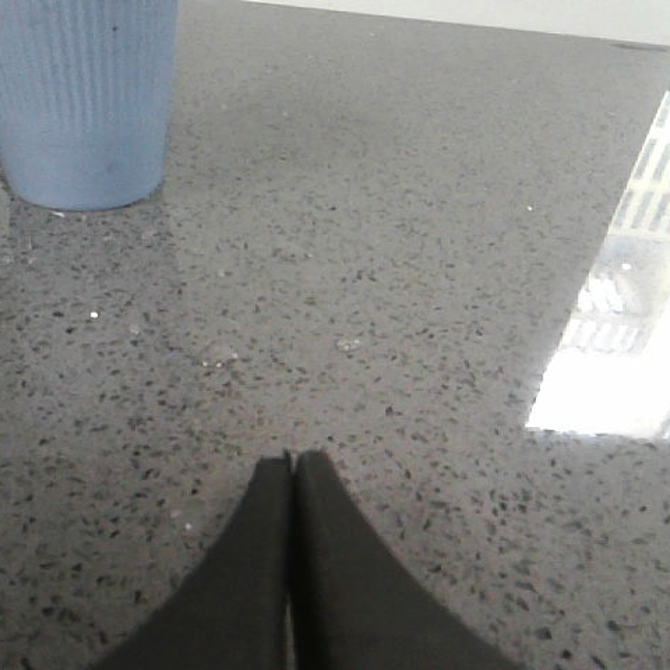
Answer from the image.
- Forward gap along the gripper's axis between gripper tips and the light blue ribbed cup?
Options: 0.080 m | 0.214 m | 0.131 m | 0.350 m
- 0.131 m
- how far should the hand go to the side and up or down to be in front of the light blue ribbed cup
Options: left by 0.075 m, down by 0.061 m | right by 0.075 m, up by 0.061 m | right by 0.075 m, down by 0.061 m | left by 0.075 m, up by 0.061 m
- left by 0.075 m, up by 0.061 m
